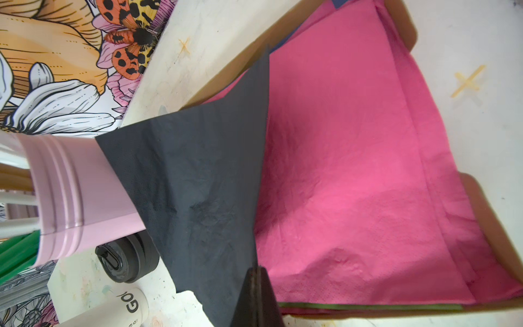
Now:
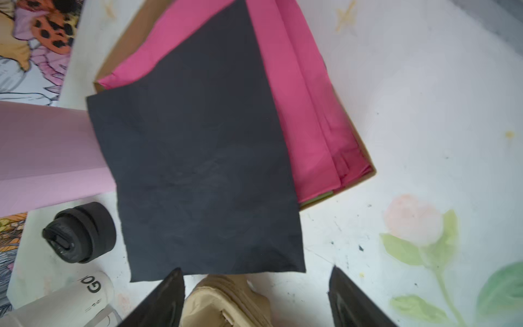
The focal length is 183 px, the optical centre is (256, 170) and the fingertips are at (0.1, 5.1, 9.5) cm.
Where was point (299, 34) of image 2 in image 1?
[420, 105]
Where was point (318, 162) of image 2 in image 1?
[429, 254]
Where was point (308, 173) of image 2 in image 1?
[413, 263]
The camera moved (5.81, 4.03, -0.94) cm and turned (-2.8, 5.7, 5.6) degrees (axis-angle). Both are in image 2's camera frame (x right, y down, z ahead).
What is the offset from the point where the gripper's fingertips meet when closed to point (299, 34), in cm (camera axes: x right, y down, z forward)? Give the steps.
Match in image 1: (420, 105)
Lens distortion: small
Corrected for the turn = (420, 105) rotated by (2.8, -5.7, -5.6) degrees = (386, 86)
Shift in x = 386 − 299 = 87 px
Pixels from centre = 386 − 256 = 130 px
Depth = (focal length × move right − pixels from centre × move ahead) ÷ shift = (183 × 5.81 − 130 × (-0.94)) ÷ 87 = (1063.23 − (-122.2)) ÷ 87 = 1185.43 ÷ 87 = 13.6 cm
Right of the camera ≈ 3.2 cm
Down from the camera ≈ -9.5 cm
From the fingertips = (right, down, depth) − fingertips = (3.2, -9.5, 13.6) − (0.1, 5.1, 9.5) = (3.1, -14.6, 4.1) cm
If I closed now, would that point be between the fingertips? no
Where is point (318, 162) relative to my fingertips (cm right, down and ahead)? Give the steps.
Match in image 1: (429, 254)
Lens distortion: small
Corrected for the turn = (429, 254) rotated by (2.8, -5.7, -5.6) degrees = (401, 222)
Shift in x = 401 − 318 = 83 px
Pixels from centre = 401 − 256 = 145 px
Depth = (focal length × move right − pixels from centre × move ahead) ÷ shift = (183 × 5.81 − 145 × (-0.94)) ÷ 83 = (1063.23 − (-136.3)) ÷ 83 = 1199.53 ÷ 83 = 14.5 cm
Right of the camera = (x − centre x) × depth ÷ focal length = (318 − 256) × 14.5 ÷ 183 = 4.9 cm
Down from the camera = (y − centre y) × depth ÷ focal length = (162 − 170) × 14.5 ÷ 183 = -0.6 cm
From the fingertips = (right, down, depth) − fingertips = (4.9, -0.6, 14.5) − (0.1, 5.1, 9.5) = (4.8, -5.7, 5.0) cm
If I closed now, would that point be between the fingertips? no
